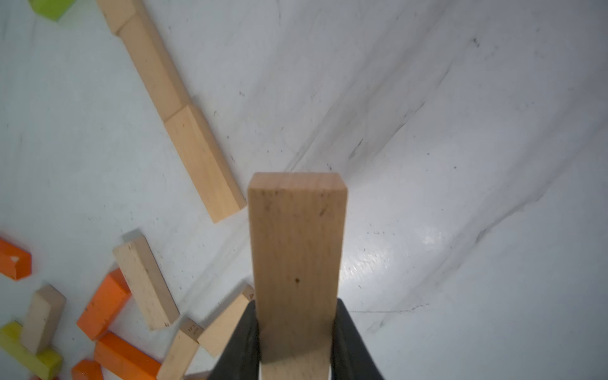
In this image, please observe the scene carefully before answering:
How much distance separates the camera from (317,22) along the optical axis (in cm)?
15.3

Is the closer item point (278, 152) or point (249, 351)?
point (249, 351)

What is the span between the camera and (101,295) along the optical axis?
225mm

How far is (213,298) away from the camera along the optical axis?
211mm

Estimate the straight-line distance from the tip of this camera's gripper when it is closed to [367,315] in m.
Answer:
0.116

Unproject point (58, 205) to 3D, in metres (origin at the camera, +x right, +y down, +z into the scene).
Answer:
(-0.262, 0.016, 0.234)

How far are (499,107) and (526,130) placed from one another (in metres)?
0.022

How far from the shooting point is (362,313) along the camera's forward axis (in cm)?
18.2

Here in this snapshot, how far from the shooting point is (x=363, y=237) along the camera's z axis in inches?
6.74

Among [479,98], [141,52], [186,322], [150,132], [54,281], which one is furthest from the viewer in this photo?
[54,281]

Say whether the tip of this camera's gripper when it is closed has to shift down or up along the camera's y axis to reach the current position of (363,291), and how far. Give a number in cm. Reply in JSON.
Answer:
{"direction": "down", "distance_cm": 2.9}

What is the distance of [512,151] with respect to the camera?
14.1 centimetres

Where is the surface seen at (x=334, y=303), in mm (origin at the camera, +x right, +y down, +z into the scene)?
(14, 39, 78)

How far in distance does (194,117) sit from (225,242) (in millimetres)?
105

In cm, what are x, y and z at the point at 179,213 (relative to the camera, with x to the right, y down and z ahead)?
(-11.1, 2.1, 20.3)

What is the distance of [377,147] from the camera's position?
6.22 inches

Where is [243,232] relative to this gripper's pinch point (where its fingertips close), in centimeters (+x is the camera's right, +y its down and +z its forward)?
(-4.8, -1.5, 9.7)

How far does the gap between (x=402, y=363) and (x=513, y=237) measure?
12.8 centimetres

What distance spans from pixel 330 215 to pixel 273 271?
2.7 cm

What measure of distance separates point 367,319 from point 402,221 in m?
0.086

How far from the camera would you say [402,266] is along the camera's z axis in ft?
0.553

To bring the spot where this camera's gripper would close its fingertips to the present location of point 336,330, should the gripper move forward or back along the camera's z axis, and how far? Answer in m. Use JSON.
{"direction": "back", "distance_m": 0.019}

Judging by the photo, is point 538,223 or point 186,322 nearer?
point 538,223

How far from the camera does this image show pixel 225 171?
17.6 cm

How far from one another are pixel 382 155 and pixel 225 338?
0.204 m

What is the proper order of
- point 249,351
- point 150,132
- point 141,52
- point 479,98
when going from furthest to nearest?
1. point 150,132
2. point 141,52
3. point 479,98
4. point 249,351

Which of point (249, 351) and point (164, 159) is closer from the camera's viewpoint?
point (249, 351)
